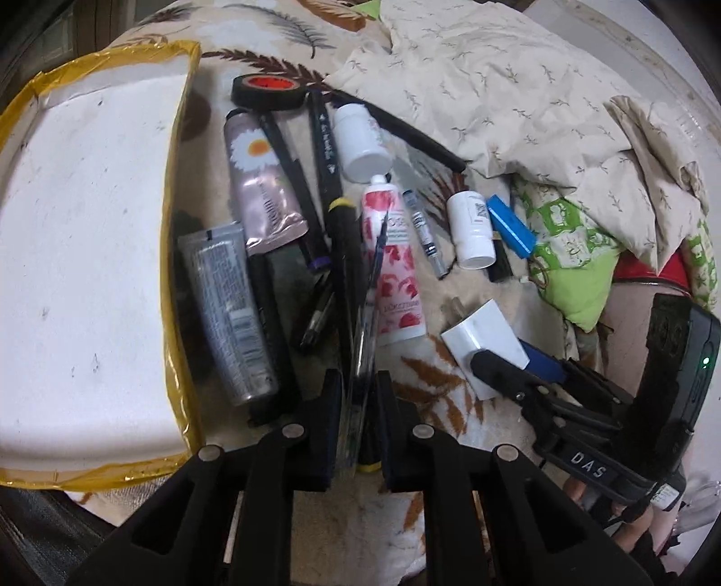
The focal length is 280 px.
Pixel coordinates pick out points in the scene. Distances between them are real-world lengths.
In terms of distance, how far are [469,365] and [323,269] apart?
0.111 metres

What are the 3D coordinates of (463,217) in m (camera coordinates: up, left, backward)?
(0.066, -0.080, -0.191)

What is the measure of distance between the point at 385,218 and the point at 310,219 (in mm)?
43

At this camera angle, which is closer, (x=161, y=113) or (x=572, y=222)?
(x=161, y=113)

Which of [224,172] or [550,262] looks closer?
[224,172]

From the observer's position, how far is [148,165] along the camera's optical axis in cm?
12.0

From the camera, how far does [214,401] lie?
0.373 ft

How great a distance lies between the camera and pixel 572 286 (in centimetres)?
22.8

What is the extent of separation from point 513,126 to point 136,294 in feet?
1.194

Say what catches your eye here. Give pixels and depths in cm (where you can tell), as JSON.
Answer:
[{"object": "grey squeeze tube", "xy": [228, 310], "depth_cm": 11.8}, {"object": "daisy-print tube", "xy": [262, 180], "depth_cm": 13.9}, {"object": "slim clear-barrelled pen", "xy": [366, 343]}, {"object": "pink rose-print hand-cream tube", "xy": [397, 265], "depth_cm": 16.0}]

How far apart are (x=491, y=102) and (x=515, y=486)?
12.92 inches

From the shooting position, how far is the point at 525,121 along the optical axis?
0.709ft

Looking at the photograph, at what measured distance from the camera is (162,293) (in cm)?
9.0

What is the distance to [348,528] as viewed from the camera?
9.4 cm

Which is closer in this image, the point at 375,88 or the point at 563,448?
the point at 563,448

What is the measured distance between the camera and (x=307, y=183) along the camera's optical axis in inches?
6.52

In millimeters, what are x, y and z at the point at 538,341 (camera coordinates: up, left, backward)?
(-35, -173, -223)

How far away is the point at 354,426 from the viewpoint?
0.117 metres
